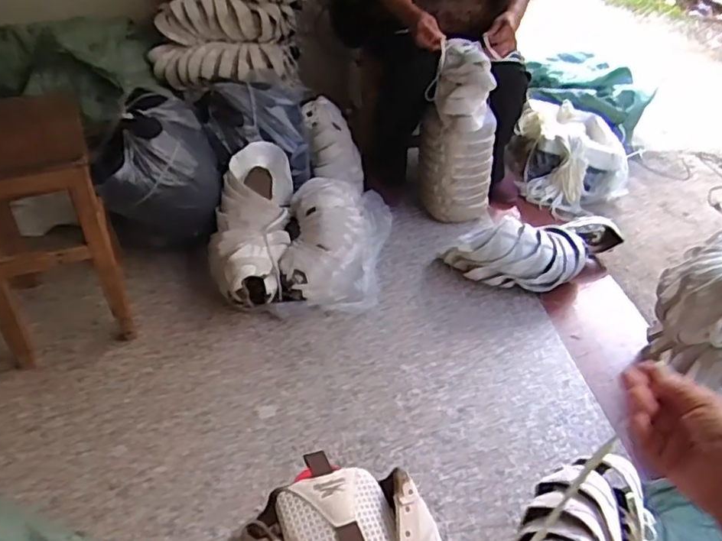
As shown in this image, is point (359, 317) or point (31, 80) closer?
point (359, 317)

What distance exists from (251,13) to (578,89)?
1.13m

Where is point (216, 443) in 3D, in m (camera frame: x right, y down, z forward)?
(-0.247, 0.299, 1.034)

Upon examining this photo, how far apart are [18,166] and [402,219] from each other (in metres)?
0.92

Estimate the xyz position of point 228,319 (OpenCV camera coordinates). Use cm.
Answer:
(-28.6, 10.7, 129.7)

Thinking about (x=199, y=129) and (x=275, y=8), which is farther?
(x=275, y=8)

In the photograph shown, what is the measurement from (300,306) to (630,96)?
161.1 centimetres

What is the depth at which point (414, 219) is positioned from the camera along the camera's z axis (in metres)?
1.64

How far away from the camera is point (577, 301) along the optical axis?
138.8 cm

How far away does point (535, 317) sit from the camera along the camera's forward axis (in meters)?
1.33

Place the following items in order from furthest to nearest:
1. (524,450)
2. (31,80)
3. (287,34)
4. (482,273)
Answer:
(287,34)
(31,80)
(482,273)
(524,450)

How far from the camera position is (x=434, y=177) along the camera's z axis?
1.56m

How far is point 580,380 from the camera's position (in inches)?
45.66

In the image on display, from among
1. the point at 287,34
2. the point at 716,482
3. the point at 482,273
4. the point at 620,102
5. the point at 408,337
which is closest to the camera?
the point at 716,482

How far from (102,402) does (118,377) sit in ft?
0.20

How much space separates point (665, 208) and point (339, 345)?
1319mm

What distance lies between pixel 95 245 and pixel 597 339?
1.03m

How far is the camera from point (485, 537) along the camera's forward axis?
901mm

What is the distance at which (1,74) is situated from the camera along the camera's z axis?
5.627 ft

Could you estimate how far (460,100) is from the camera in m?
1.39

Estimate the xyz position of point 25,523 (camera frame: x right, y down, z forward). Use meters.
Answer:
(-0.417, 0.316, 0.762)

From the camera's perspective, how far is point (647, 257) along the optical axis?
5.231ft
